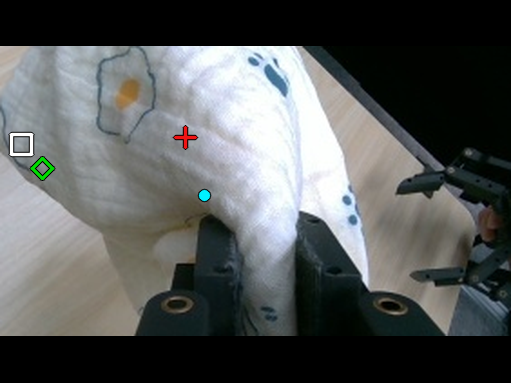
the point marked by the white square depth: 10.9 cm
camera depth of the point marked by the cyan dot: 9.2 cm
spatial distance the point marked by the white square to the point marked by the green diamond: 0.9 cm
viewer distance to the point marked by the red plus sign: 9.0 cm
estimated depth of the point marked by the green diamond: 10.9 cm
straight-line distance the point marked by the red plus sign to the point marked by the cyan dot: 1.4 cm
